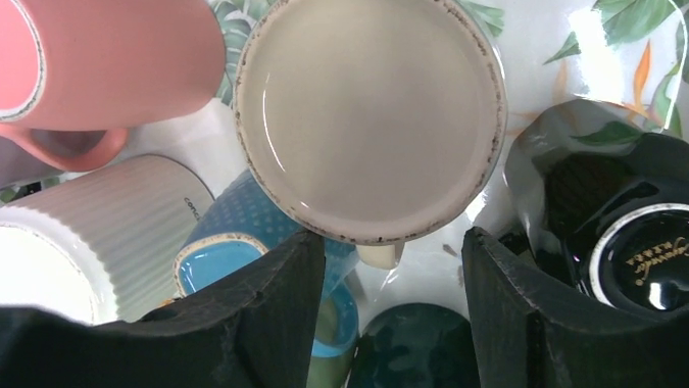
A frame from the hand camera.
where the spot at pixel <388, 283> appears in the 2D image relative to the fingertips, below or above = Below
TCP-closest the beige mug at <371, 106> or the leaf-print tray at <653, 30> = The beige mug
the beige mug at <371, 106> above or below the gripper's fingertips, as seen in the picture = Above
